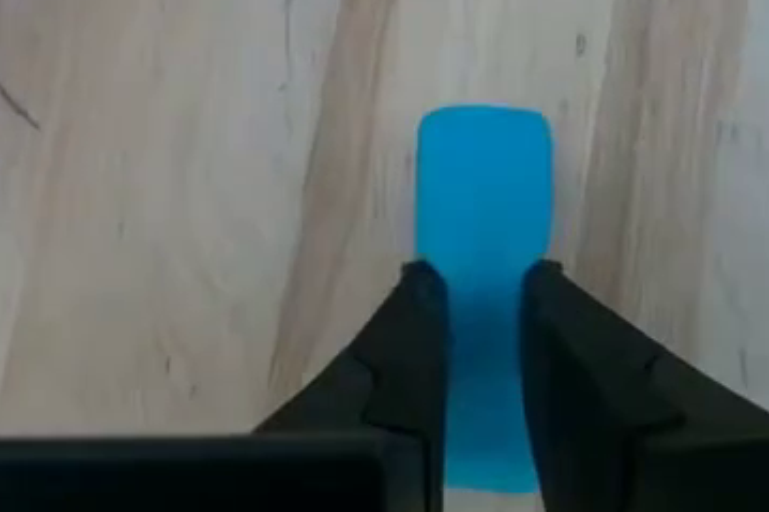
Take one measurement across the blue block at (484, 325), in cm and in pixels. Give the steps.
True span ≈ 5.8 cm
Endpoints: (484, 108), (484, 489)
Span in the image = 489 - 108 = 381 px
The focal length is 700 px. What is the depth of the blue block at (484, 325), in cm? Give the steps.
Depth = focal length · true span / span in the image = 700 · 5.8 / 381 = 10.7 cm
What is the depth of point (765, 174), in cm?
11.8
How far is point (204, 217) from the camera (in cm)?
12.3
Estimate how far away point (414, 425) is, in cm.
6.1
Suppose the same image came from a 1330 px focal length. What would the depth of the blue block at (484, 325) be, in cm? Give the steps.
Depth = focal length · true span / span in the image = 1330 · 5.8 / 381 = 20.2 cm
